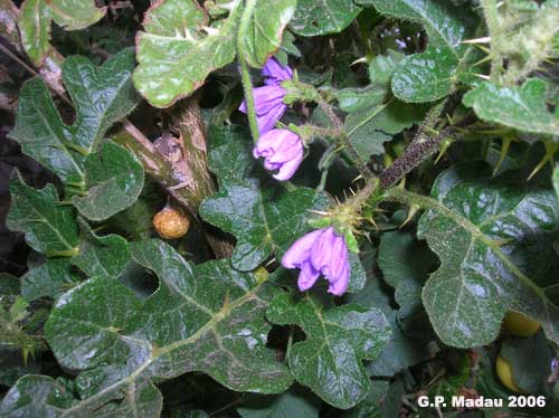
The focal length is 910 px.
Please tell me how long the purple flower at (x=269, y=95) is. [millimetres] Approximately 42 mm.
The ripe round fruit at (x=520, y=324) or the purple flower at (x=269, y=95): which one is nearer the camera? The purple flower.
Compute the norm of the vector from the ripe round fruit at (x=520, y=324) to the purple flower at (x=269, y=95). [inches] The distance is about 9.6 in.
